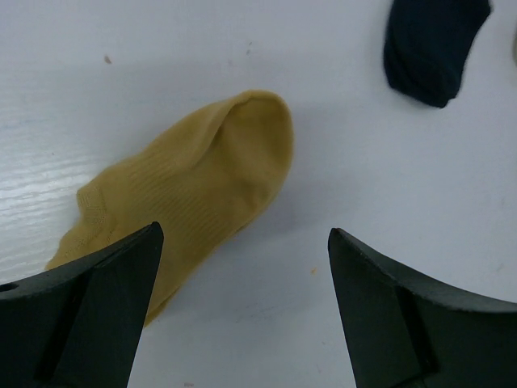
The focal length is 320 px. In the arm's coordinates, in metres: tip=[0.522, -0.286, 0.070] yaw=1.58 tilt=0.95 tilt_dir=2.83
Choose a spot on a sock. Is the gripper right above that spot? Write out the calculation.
Sock: at (214, 170)
Going straight down, the gripper lands at: (222, 226)
Gap right in the picture ≈ -0.006 m
Gap up in the picture ≈ 0.032 m
Picture right, in the arm's axes = (cos(yaw), sin(yaw)) = (cos(1.58), sin(1.58)) = (-0.009, 1.000)
Picture up, in the arm's axes = (-sin(yaw), cos(yaw)) = (-1.000, -0.009)
Move = gap right × picture right + gap up × picture up = -0.006 × (-0.009, 1.000) + 0.032 × (-1.000, -0.009) = (-0.032, -0.006) m
Goal = tip + move = (0.522, -0.286) + (-0.032, -0.006) = (0.490, -0.292) m
Distance to move = √((-0.032)² + (-0.006)²) = 0.033 m
Lined up (within 0.02 m)? 0.033 ≥ 0.02, so no
